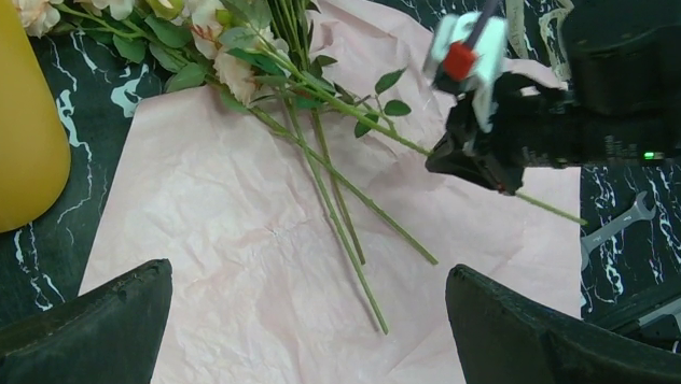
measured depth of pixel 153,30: 42 centimetres
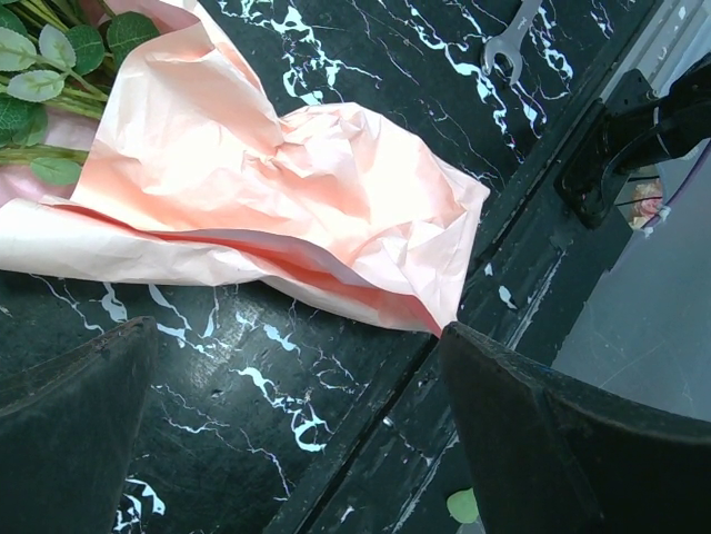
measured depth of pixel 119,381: 12 centimetres
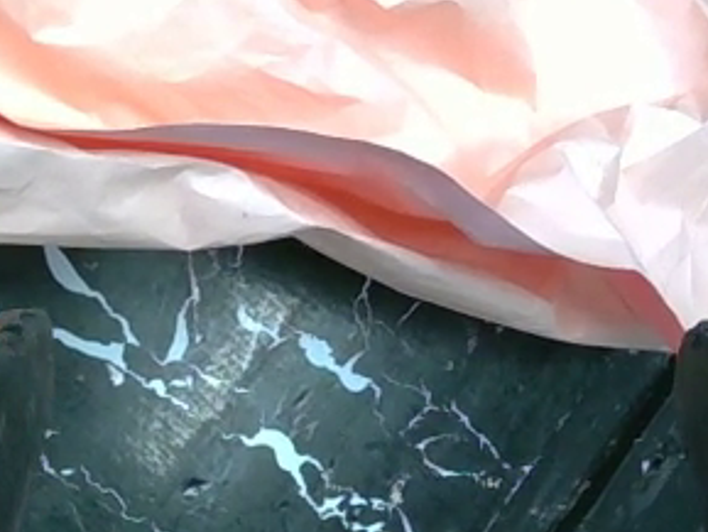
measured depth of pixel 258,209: 26 centimetres
